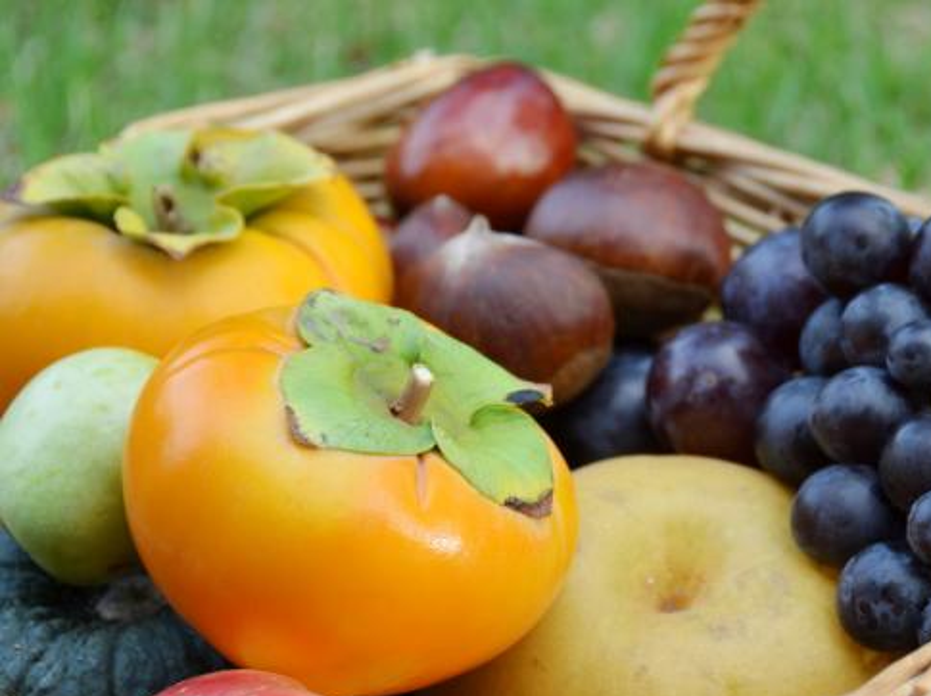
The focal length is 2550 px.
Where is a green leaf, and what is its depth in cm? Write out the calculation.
Position in the image: (177, 183)
Edge pixels: (16, 198), (331, 171)
Apparent size = sqrt((331 - 16)**2 + (198 - 171)**2) = 316 px
Actual size ~ 6.6 cm
Distance = focal length * actual size / apparent size = 2550 * 6.6 / 316 = 53.3 cm
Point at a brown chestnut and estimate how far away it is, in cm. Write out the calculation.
Position in the image: (640, 240)
Edge pixels: (555, 185), (715, 294)
Apparent size = sqrt((715 - 555)**2 + (294 - 185)**2) = 194 px
Actual size ~ 4.4 cm
Distance = focal length * actual size / apparent size = 2550 * 4.4 / 194 = 57.8 cm
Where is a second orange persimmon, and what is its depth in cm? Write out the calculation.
Position in the image: (333, 524)
Edge pixels: (133, 432), (536, 620)
Apparent size = sqrt((536 - 133)**2 + (620 - 432)**2) = 445 px
Actual size ~ 7.8 cm
Distance = focal length * actual size / apparent size = 2550 * 7.8 / 445 = 44.7 cm
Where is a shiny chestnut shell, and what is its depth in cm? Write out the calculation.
Position in the image: (519, 307)
Edge pixels: (430, 257), (609, 355)
Apparent size = sqrt((609 - 430)**2 + (355 - 257)**2) = 204 px
Actual size ~ 4.3 cm
Distance = focal length * actual size / apparent size = 2550 * 4.3 / 204 = 53.8 cm
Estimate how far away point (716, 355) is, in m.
0.531
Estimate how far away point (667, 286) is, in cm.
57.8
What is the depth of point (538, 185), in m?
0.602
